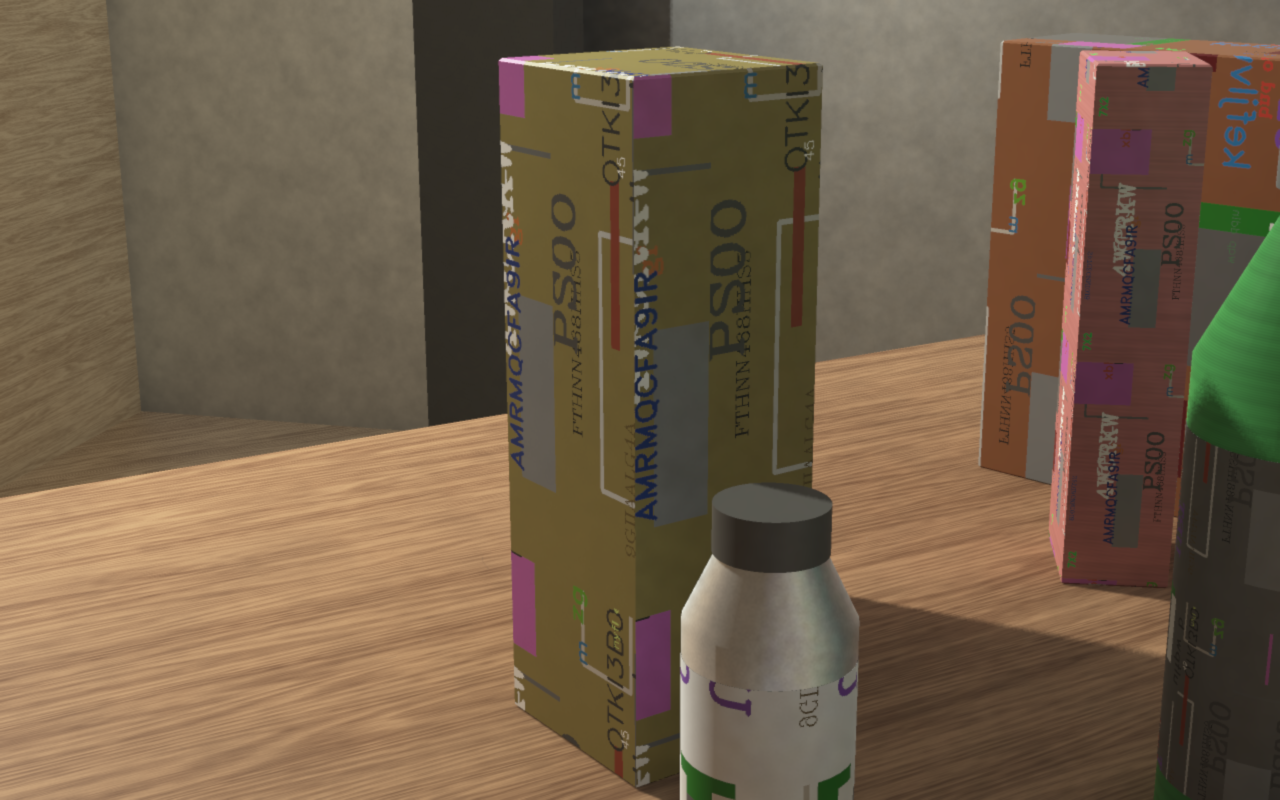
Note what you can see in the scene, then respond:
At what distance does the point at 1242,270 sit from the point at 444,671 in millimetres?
341

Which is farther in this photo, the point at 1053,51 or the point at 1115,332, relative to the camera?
the point at 1053,51

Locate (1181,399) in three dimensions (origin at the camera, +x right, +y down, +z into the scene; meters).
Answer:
(0.192, 0.000, 0.626)

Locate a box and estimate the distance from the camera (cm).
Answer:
(646, 358), 47.0 cm

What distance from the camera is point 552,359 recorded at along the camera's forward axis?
1.647 feet

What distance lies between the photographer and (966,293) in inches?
133.51

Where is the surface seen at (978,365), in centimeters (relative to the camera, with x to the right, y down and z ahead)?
(18.2, -1.9, 94.9)

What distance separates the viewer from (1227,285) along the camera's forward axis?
0.682m

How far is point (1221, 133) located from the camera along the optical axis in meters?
0.671

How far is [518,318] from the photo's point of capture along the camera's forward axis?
514 mm

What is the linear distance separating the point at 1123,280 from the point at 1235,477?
190 millimetres

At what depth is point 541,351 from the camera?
0.506 meters

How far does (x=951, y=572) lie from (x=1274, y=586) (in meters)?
0.230

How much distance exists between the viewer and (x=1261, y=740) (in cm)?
44.8

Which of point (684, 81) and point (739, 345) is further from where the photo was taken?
point (739, 345)

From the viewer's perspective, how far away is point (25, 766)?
1.700 ft

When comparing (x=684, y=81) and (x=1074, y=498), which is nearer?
(x=684, y=81)

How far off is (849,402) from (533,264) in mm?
405
